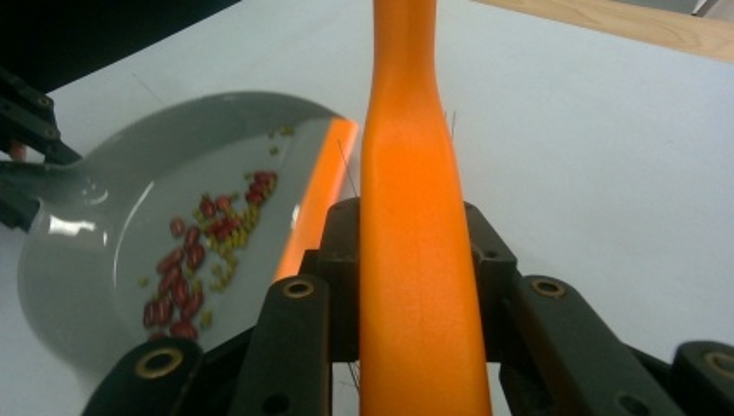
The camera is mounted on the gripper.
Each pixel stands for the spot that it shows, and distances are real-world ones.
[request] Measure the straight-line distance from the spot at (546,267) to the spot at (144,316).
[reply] Roughly 8.5 in.
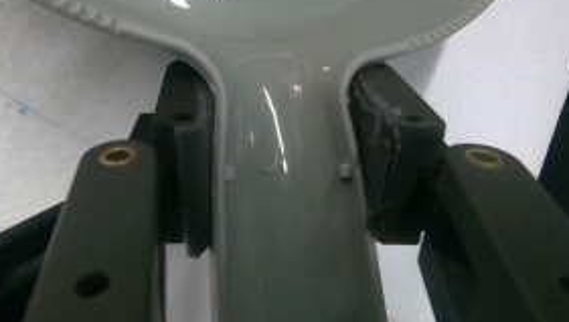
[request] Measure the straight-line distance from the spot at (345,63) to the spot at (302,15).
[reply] Roughly 1.1 in.
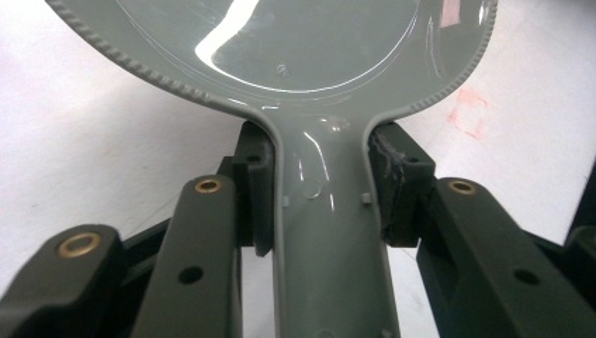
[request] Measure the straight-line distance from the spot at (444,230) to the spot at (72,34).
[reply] Roughly 10.5 in.
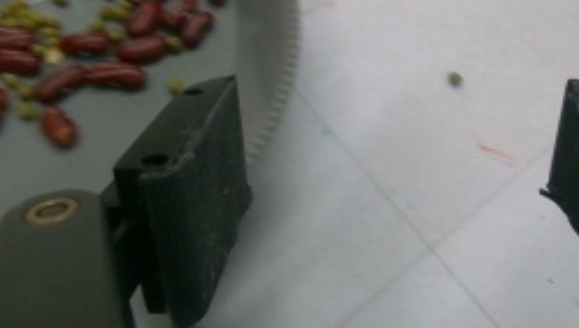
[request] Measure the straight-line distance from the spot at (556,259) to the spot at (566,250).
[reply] Roughly 0.2 in.
